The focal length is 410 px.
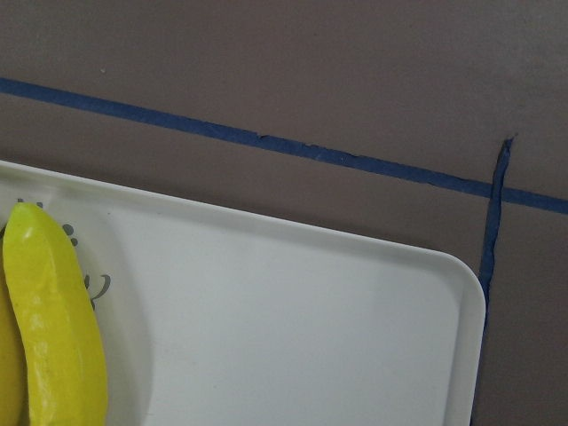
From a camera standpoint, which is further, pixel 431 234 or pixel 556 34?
pixel 556 34

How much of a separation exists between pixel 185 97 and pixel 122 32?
0.061 m

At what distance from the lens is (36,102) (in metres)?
0.266

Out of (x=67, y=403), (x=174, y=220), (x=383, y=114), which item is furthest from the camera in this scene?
(x=383, y=114)

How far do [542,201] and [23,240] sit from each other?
0.328 m

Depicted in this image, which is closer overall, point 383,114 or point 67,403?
point 67,403

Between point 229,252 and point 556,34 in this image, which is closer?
point 229,252

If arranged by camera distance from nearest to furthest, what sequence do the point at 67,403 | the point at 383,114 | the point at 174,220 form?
the point at 67,403
the point at 174,220
the point at 383,114

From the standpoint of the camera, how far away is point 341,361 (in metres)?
0.261

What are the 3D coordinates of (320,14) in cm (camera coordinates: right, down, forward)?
(2.5, -14.0, 28.7)

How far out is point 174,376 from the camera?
0.830 ft

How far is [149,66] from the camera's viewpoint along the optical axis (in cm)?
27.4

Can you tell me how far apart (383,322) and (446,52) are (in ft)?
0.630

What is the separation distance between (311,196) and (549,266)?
0.170 m

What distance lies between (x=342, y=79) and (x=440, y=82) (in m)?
0.070

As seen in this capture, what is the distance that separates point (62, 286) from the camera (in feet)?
0.745

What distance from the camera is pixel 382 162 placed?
0.915ft

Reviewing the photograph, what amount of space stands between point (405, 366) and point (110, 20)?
0.298 metres

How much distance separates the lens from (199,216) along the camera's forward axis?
262mm

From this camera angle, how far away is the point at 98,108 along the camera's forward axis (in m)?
0.269

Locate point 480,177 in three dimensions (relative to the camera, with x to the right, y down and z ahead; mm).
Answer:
(134, -26, 283)

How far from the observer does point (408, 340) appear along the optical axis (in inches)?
10.41

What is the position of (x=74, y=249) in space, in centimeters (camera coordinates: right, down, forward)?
(-13.0, 2.1, 25.7)
